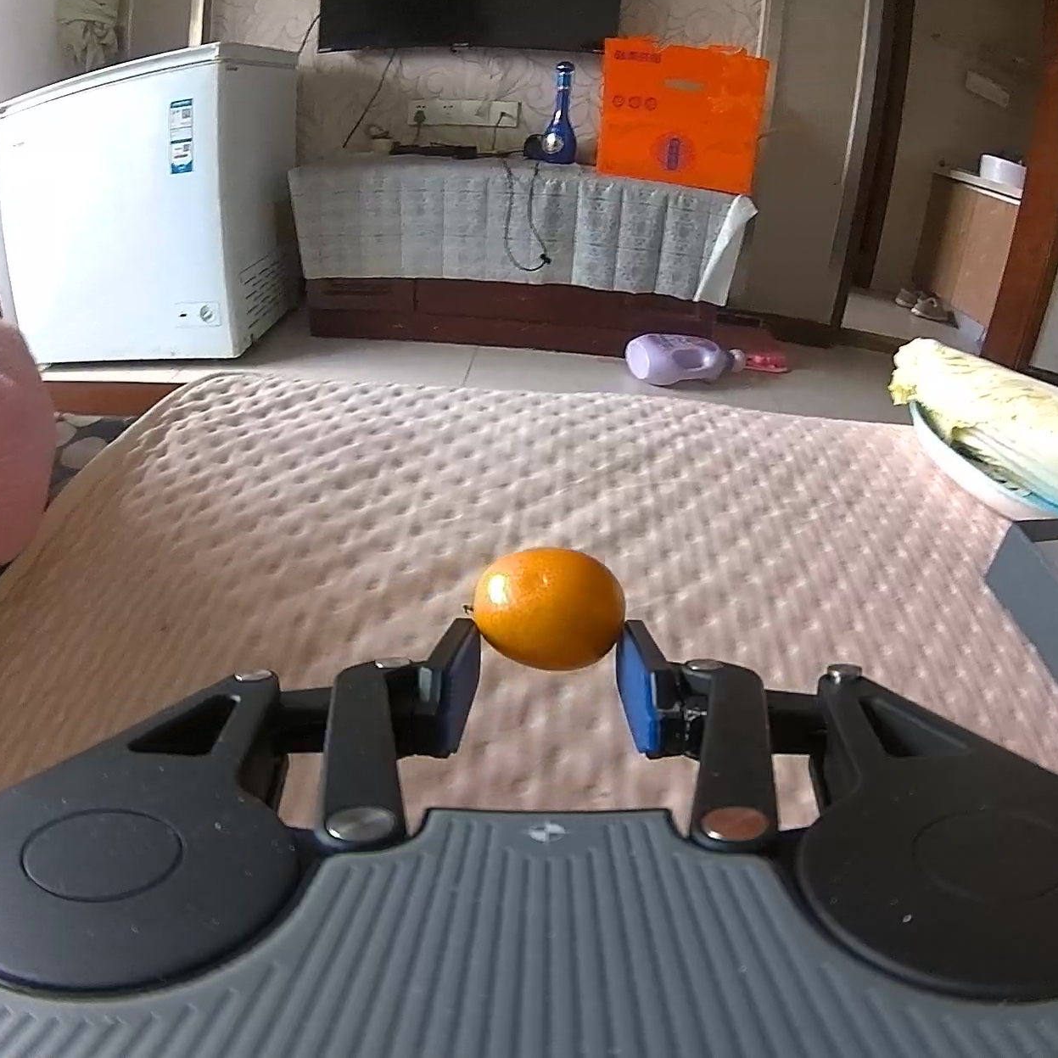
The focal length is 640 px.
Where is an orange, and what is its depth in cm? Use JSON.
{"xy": [548, 607], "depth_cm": 13.8}
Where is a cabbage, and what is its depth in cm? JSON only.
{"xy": [1028, 431], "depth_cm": 36.1}
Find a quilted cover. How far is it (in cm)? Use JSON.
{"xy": [303, 531], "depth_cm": 30.0}
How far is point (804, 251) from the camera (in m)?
1.90
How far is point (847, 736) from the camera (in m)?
0.08
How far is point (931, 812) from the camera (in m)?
0.06
